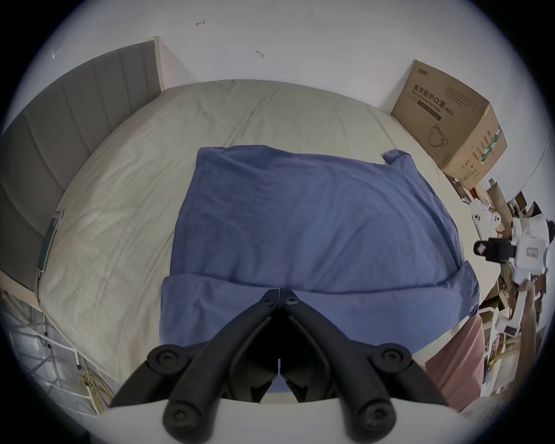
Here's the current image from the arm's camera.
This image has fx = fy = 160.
More than 0.4 meters between the camera and the spot at <380, 304>? (yes/no)
Answer: No.
How far apart are the spot at <363, 309> and the spot at <392, 323> in real space, point to point, in meters? Just the number.
Answer: 0.058
Could you estimate how far the spot at <309, 328> is from the camera, in meters? Just the number.
Answer: 0.065
